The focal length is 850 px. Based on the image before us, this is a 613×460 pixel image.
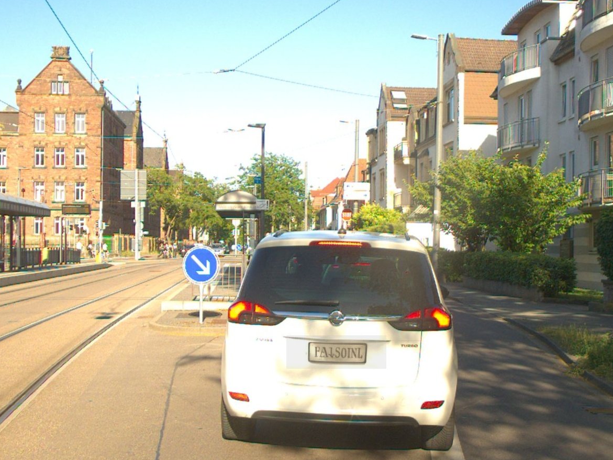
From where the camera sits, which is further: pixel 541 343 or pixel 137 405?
pixel 541 343

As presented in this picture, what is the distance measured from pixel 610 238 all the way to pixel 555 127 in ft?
55.0

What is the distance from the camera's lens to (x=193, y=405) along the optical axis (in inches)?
316

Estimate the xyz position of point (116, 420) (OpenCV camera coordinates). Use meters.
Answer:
(-1.65, 1.59, 7.34)

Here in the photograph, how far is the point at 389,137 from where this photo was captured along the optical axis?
220 feet

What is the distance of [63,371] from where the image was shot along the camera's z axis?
10.3 metres

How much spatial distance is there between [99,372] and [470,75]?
43.1 m

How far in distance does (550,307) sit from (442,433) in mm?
16189

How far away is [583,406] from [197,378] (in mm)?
4229

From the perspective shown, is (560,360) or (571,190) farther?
(571,190)

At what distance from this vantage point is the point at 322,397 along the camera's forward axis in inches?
230

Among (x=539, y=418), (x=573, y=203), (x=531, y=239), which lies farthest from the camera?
(x=531, y=239)

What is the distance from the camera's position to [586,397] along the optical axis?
30.3ft

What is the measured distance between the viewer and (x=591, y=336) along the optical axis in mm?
13279

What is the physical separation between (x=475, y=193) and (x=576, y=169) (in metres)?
4.32

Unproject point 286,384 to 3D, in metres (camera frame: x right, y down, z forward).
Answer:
(-0.14, 1.04, 5.98)

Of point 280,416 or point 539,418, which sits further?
point 539,418

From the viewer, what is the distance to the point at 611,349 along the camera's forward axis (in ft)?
35.1

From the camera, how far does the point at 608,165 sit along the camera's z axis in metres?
29.1

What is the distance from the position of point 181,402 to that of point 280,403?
2.70m

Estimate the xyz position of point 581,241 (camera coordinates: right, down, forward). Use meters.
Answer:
(10.12, 0.42, 31.17)

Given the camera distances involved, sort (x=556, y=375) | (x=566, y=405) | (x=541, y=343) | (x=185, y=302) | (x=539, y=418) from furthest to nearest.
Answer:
1. (x=185, y=302)
2. (x=541, y=343)
3. (x=556, y=375)
4. (x=566, y=405)
5. (x=539, y=418)

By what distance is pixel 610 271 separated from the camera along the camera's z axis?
62.6ft
